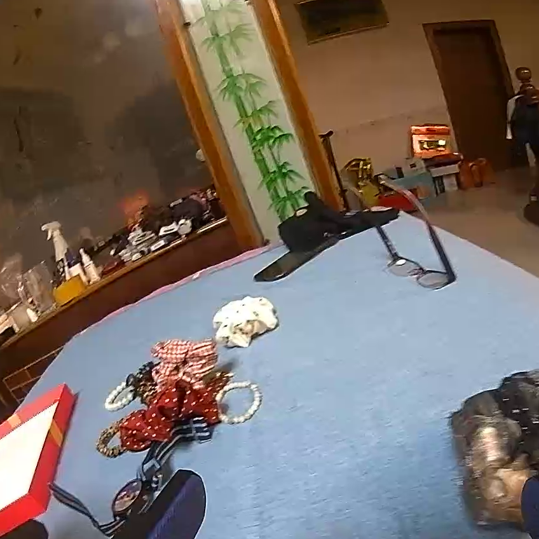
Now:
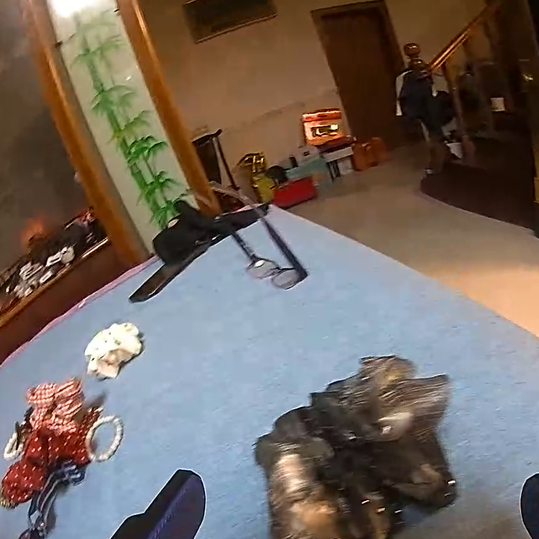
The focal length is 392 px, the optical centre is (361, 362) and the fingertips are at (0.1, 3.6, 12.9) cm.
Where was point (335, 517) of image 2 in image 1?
[524, 487]
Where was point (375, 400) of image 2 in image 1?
out of view
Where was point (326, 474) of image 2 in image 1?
[520, 449]
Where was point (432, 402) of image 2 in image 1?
out of view
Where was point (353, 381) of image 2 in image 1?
out of view
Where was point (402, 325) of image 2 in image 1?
out of view
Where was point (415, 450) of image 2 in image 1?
out of view
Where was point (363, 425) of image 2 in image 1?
out of view
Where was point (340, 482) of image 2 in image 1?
[537, 455]
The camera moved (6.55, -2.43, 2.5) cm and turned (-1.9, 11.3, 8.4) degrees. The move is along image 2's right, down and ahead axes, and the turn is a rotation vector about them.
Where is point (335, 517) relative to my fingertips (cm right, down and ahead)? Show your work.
Match in image 1: (524, 487)
Lens distortion: too large to triangulate
Depth by eye ≈ 15.4 cm
Right of the camera ≈ -1.1 cm
Down from the camera ≈ 6.5 cm
From the fingertips = (right, down, depth) - fingertips = (-1.1, 6.5, 15.4) - (0.1, 3.6, 12.9) = (-1.2, 2.9, 2.5) cm
If I closed now, would that point be between the fingertips? no
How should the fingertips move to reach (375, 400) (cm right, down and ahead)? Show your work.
Match in image 1: out of view, so can't triangulate
Depth by eye ≈ 16.7 cm
Right of the camera = (x - centre x) × depth / focal length = (375 - 361) × 16.7 / 392 = 0.6 cm
Down from the camera = (y - centre y) × depth / focal length = (400 - 362) × 16.7 / 392 = 1.6 cm
From the fingertips = (right, down, depth) - fingertips = (0.6, 1.6, 16.7) - (0.1, 3.6, 12.9) = (0.5, -2.0, 3.8) cm
If I closed now, would that point be between the fingertips? no
